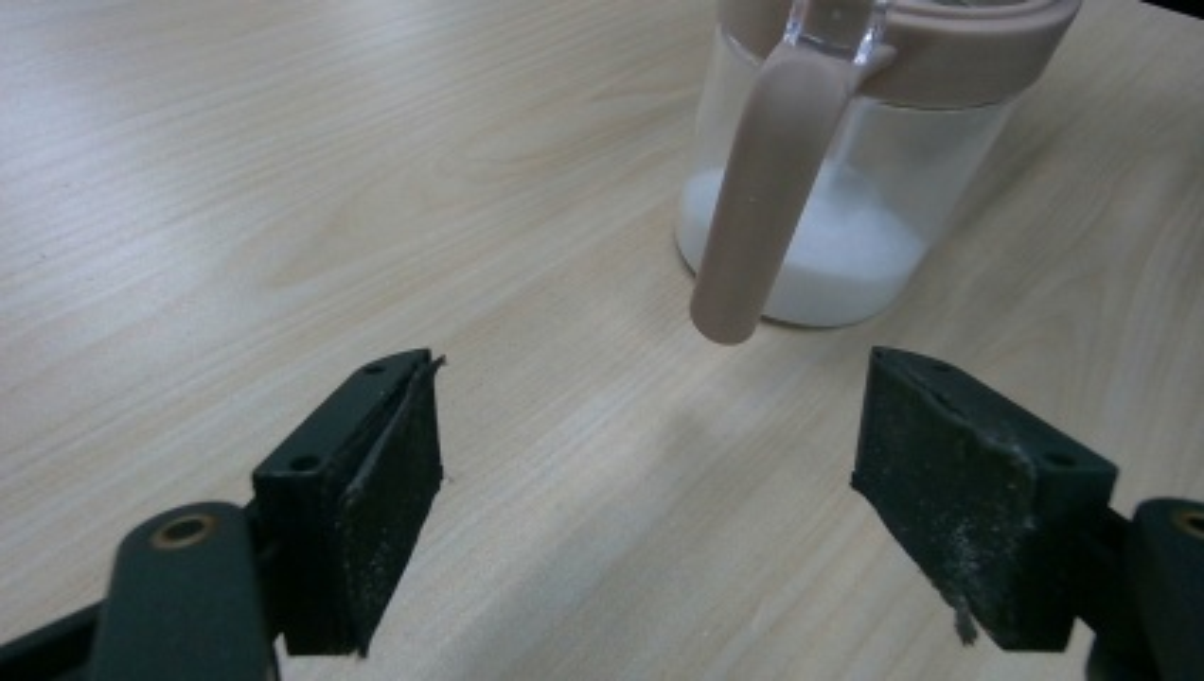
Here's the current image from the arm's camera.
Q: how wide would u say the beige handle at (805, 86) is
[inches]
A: My estimate is 0.7 inches.
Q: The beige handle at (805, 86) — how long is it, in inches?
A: About 2.7 inches, I think.
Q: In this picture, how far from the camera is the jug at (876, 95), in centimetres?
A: It's roughly 12.9 centimetres from the lens.
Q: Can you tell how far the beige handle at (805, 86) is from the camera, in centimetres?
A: About 11.4 centimetres.
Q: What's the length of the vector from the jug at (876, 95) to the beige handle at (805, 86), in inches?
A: About 1.0 inches apart.
